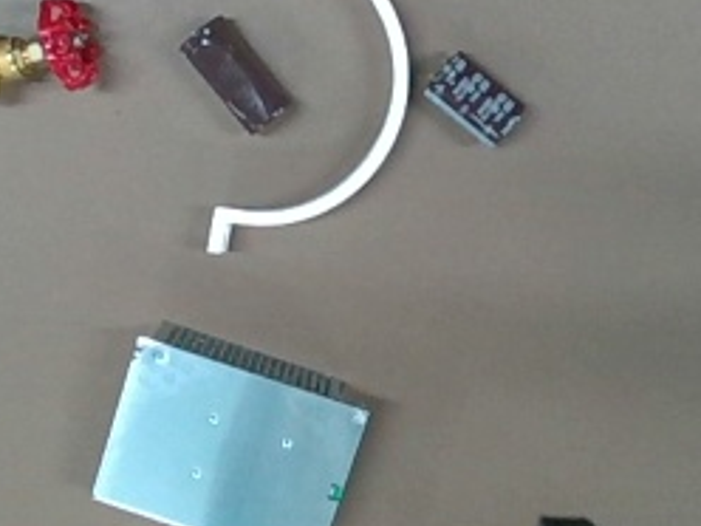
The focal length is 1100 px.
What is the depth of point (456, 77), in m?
0.573
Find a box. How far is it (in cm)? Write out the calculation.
Position in the image: (230, 451)
Edge pixels: (117, 405), (349, 485)
Size in pixels = √((349 − 117)² + (485 − 405)²) = 245 px
Actual size ≈ 13.3 cm
Distance = focal length × actual size ÷ size in pixels = 1100 × 13.3 ÷ 245 = 59.7 cm
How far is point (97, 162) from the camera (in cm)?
61.7
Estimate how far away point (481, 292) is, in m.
0.609
